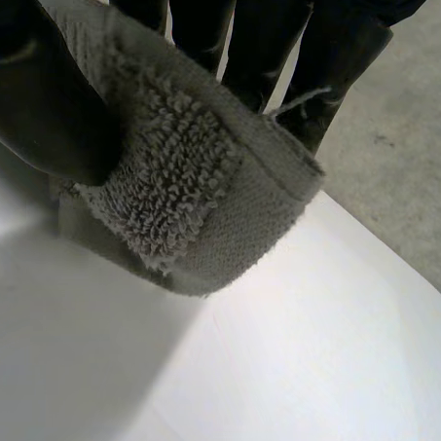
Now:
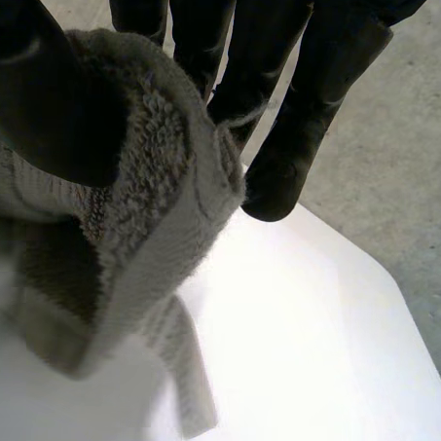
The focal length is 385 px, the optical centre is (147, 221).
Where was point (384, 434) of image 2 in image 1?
out of view
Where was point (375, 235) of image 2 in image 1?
[436, 259]
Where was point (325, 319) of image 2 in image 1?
[383, 345]
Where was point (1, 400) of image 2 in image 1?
[36, 392]
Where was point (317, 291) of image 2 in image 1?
[374, 313]
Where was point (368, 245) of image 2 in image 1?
[427, 270]
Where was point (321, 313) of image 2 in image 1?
[378, 338]
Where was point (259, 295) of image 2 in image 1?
[313, 309]
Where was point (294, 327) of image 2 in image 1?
[350, 349]
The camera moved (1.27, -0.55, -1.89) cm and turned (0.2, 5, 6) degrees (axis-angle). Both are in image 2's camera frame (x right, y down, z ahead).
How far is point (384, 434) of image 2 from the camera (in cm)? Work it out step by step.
Match in image 1: out of view, so can't triangulate
Depth by eye ≈ 25.5 cm
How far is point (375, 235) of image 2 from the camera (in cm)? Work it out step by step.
Match in image 1: (436, 259)
Lens distortion: too large to triangulate
Depth by eye ≈ 61.5 cm
